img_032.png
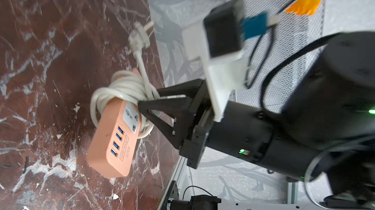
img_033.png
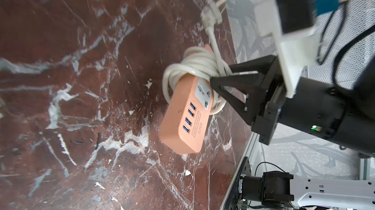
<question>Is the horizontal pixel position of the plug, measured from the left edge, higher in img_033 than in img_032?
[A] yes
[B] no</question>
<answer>A</answer>
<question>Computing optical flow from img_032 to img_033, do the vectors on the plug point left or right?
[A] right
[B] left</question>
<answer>A</answer>
